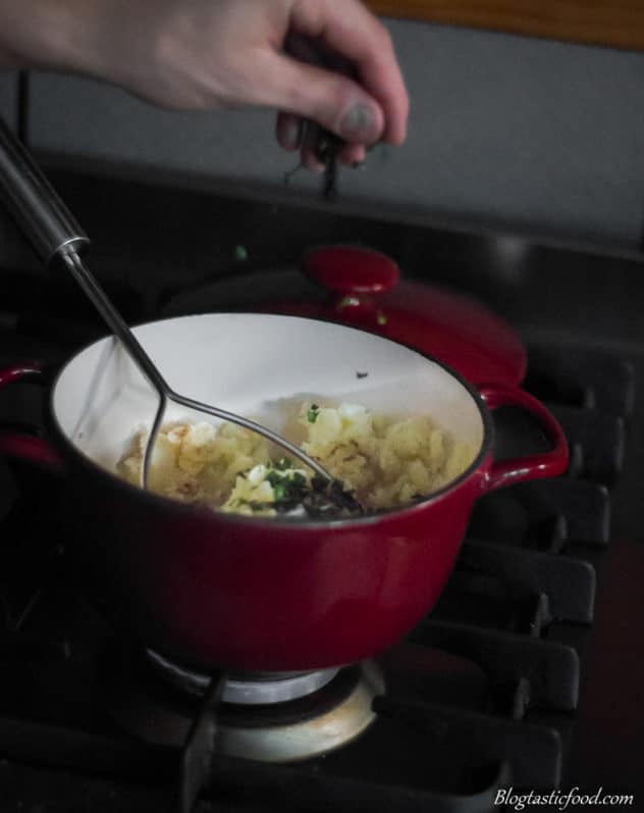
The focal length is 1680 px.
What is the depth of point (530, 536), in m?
0.884
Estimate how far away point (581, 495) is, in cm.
88.6
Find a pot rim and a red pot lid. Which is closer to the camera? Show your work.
Pot rim: at (277, 519), depth ≈ 66.8 cm
Red pot lid: at (410, 313), depth ≈ 95.8 cm
Compare the depths: 66.8 < 95.8
Answer: pot rim
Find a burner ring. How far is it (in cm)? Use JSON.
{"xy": [246, 687], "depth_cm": 75.0}
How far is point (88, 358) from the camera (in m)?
0.779
